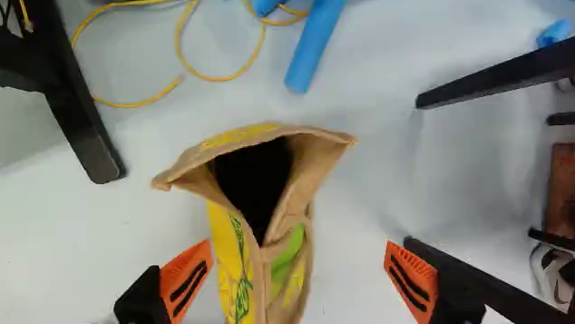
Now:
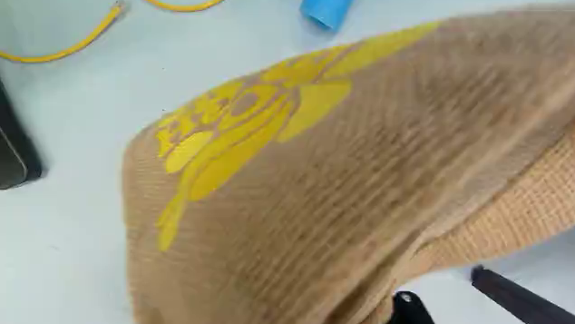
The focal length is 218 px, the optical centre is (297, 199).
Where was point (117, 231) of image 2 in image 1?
[169, 212]
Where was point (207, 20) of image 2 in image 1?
[230, 86]
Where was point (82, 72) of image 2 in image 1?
[154, 114]
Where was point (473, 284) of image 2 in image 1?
[404, 249]
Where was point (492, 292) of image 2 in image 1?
[413, 252]
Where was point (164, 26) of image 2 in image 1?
[205, 89]
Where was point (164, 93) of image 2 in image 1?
[204, 127]
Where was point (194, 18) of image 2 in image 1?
[223, 85]
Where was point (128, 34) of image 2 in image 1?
[183, 94]
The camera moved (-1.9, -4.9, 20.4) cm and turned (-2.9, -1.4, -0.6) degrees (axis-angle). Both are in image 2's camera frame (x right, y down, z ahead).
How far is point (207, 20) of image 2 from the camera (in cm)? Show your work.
Same point in image 1: (230, 86)
Lens distortion: small
With the camera's turn undone = (230, 86) rotated by (2.9, 1.4, 0.6) degrees = (235, 72)
Disparity in y = 72 - 20 = 52 px
Pixels from centre = 72 - 199 = -127 px
Depth = (focal length * move down - pixels from centre * move ahead) / disparity = (218 * (-4.9) - (-127) * 20.4) / 52 = (-1068.2 - (-2590.8)) / 52 = 1522.6 / 52 = 29.3 cm
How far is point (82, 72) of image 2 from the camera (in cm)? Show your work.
Same point in image 1: (154, 114)
Lens distortion: too large to triangulate
Depth: about 28.5 cm
